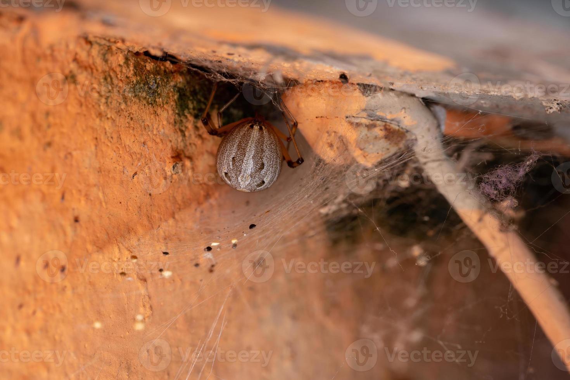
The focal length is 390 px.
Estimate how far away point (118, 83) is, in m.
0.045
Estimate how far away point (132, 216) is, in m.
0.049
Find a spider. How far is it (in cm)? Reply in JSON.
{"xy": [251, 149], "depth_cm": 5.7}
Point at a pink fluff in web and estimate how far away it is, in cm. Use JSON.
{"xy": [506, 179], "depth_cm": 6.1}
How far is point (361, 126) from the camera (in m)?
0.055
